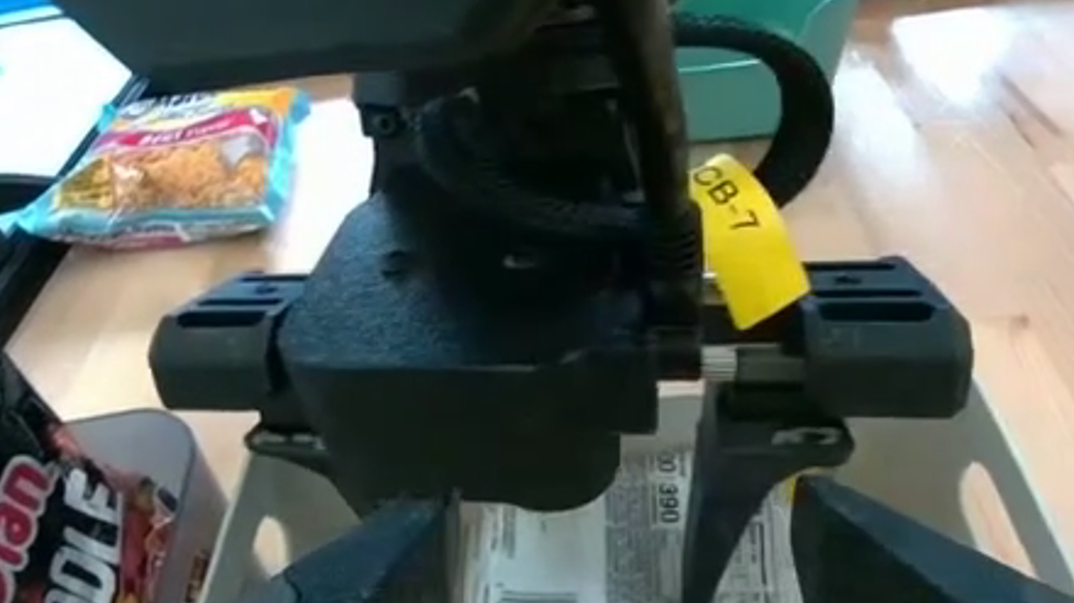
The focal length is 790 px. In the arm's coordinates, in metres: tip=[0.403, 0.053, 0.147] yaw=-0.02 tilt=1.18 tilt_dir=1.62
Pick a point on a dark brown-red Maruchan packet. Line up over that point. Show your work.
Dark brown-red Maruchan packet: pixel (1, 557)
Going straight down, the gripper lands: below the image
Offset right in the image: about -0.145 m
Offset up in the image: about 0.035 m
Image right, in the arm's axes = (cos(yaw), sin(yaw)) = (cos(-0.02), sin(-0.02)) = (1.000, -0.020)
Image up, in the arm's axes = (-sin(yaw), cos(yaw)) = (0.020, 1.000)
Move = offset right * image right + offset up * image up = -0.145 * (1.000, -0.020) + 0.035 * (0.020, 1.000) = (-0.144, 0.038) m
Target = tip + move = (0.403, 0.053) + (-0.144, 0.038) = (0.259, 0.091) m
Distance to move = sqrt((-0.144)^2 + 0.038^2) = 0.149 m
Lined up to begin with (within 0.02 m)? 0.149 >= 0.02, so no
